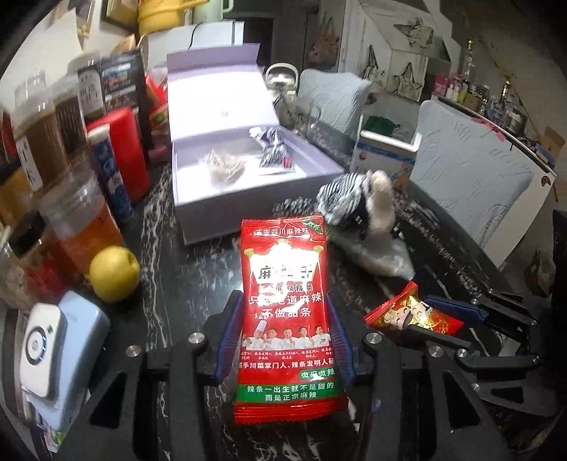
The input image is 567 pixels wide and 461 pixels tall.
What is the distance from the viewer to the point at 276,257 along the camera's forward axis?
0.14 meters

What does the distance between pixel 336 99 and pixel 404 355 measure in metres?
0.84

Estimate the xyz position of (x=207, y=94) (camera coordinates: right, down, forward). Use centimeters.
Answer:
(-15.9, -31.0, 36.9)

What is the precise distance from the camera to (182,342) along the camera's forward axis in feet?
0.24

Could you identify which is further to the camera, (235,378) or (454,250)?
(454,250)

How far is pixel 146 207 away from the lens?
0.964ft

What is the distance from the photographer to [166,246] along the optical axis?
243mm

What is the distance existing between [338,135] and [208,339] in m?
0.65

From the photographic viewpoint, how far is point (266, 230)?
0.491 feet

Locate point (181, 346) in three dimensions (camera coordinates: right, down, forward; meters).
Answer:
(-0.039, 0.041, 0.070)

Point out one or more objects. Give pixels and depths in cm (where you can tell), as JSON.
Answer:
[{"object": "black marble table", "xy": [184, 284], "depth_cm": 20.8}, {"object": "long red snack packet", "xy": [284, 270], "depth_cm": 13.0}, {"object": "yellow fruit", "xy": [113, 275], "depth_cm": 15.7}, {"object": "open lavender box", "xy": [248, 212], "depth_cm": 25.8}, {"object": "red canister", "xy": [124, 152], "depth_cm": 24.1}, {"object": "clear bag", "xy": [227, 166]}]

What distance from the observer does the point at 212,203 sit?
0.741 ft

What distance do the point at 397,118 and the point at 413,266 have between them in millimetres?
2353

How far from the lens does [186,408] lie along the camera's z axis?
43mm

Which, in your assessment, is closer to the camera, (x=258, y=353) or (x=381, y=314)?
(x=258, y=353)

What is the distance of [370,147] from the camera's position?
1.121 feet

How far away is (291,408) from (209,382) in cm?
4.8

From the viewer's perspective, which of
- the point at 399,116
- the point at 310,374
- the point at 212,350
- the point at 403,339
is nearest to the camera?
the point at 212,350
